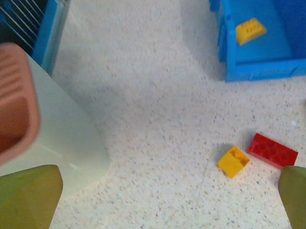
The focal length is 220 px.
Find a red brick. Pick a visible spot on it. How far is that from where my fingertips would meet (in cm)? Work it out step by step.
Where the fingertips would meet: at (168, 177), depth: about 9.3 cm
Red brick: at (273, 151), depth: about 32.6 cm
Forward = object depth - fingertip depth = 32.6 - 9.3 = 23.3 cm
Right of the fingertips: about 15.9 cm
Down from the fingertips: about 4.7 cm
Distance = sqrt(forward^2 + right^2 + down^2) = sqrt(23.3^2 + 15.9^2 + 4.7^2) = 28.6 cm
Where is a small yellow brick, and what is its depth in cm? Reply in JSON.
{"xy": [233, 161], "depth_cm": 32.0}
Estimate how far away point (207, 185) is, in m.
0.34
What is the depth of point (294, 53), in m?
0.41
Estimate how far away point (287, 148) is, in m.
0.32
